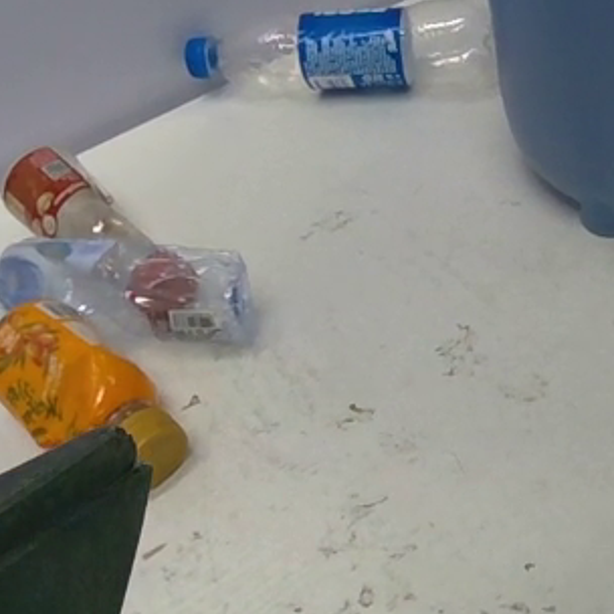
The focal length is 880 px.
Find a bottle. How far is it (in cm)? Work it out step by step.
Position in the image: (419, 45)
Opposite edges: (338, 12), (339, 89)
Span in pixels = sqrt((339 - 338)^2 + (89 - 12)^2) = 77 px
Real span ≈ 5.3 cm
Depth = focal length * real span / span in pixels = 880 * 5.3 / 77 = 60.6 cm
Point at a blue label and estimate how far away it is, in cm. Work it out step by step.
Position in the image: (348, 41)
Opposite edges: (300, 53), (403, 48)
Span in pixels = sqrt((403 - 300)^2 + (53 - 48)^2) = 103 px
Real span ≈ 7.5 cm
Depth = focal length * real span / span in pixels = 880 * 7.5 / 103 = 64.1 cm
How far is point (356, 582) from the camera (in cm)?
40.9
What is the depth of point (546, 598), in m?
0.393
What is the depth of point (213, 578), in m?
0.419
